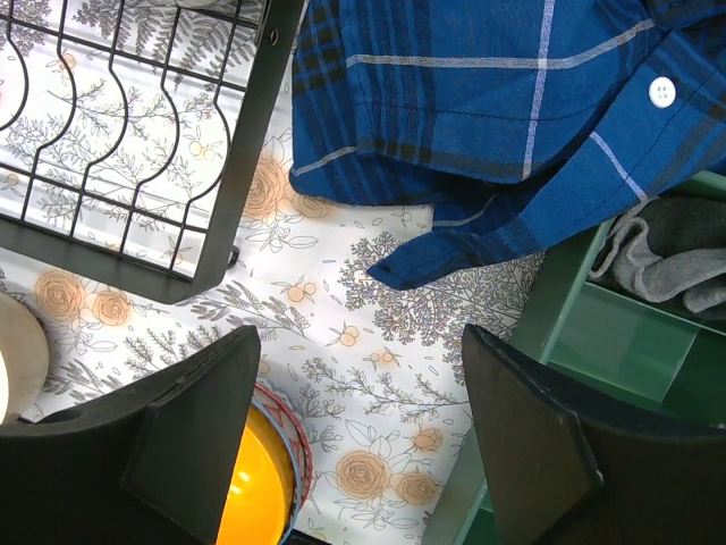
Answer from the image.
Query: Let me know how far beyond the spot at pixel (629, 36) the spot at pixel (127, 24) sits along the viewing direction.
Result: about 0.117 m
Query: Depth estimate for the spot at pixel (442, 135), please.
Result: about 0.191 m
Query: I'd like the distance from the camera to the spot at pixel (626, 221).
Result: about 0.213 m
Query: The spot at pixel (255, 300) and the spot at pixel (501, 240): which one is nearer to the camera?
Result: the spot at pixel (501, 240)
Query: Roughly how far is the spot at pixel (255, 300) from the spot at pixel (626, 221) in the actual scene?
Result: about 0.229 m
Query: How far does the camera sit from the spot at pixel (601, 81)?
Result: about 0.169 m
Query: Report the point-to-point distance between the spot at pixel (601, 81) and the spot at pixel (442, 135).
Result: about 0.063 m
